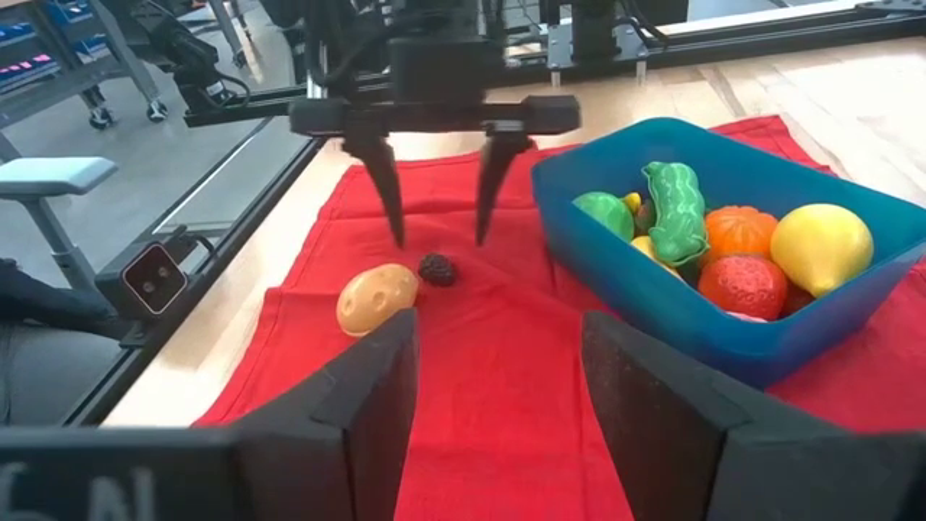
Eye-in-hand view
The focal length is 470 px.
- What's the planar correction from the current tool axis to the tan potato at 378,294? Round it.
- left by 7cm, down by 8cm
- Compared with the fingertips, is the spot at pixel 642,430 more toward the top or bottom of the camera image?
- bottom
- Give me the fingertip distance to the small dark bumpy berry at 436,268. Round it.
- 24cm
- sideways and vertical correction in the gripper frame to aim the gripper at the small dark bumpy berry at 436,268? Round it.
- left by 3cm, down by 7cm
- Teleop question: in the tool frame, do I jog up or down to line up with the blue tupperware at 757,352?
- down
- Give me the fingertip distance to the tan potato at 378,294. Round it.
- 22cm
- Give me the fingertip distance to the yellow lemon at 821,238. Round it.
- 21cm
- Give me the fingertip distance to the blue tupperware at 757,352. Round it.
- 15cm
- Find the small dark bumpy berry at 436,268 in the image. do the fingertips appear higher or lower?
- lower
